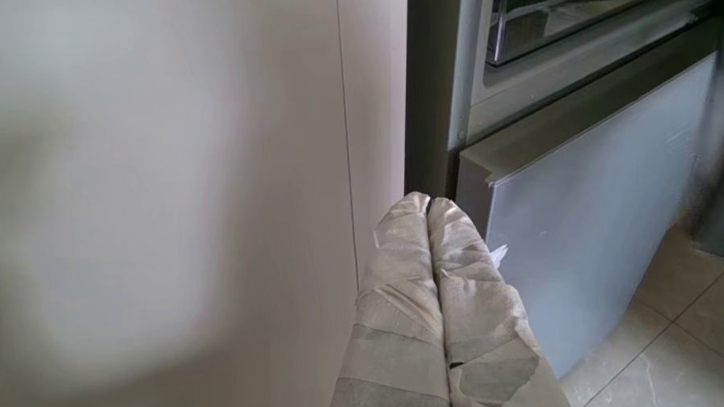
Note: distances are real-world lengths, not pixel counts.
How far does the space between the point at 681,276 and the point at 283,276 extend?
1.322m

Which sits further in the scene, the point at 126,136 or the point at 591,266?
the point at 591,266

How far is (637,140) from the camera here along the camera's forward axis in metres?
0.681

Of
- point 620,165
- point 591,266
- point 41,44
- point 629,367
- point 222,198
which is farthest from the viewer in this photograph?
point 629,367

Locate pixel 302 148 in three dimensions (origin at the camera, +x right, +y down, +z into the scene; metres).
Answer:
(-0.049, -0.045, 0.444)

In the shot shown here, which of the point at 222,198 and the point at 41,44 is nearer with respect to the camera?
the point at 41,44

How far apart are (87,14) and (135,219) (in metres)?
0.139

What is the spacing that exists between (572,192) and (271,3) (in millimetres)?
427

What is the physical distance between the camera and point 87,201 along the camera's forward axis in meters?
0.350

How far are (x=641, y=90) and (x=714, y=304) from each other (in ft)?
3.337

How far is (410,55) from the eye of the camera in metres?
0.498

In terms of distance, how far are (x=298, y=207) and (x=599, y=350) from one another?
3.530ft

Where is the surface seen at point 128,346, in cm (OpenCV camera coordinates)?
(-19.1, 11.7, 43.6)

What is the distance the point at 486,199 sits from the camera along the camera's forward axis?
52.2 cm

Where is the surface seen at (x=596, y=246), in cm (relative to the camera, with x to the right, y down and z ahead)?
(36.0, 6.6, 80.7)

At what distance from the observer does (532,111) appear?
23.80 inches

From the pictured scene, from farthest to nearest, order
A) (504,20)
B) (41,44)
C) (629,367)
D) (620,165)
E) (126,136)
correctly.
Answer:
1. (629,367)
2. (620,165)
3. (504,20)
4. (126,136)
5. (41,44)

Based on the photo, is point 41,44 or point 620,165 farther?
point 620,165

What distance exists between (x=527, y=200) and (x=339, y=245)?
205mm

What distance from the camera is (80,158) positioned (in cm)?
33.4

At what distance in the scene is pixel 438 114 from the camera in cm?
52.3

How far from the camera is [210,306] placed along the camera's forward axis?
0.472m

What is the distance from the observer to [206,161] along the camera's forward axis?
39.2 cm
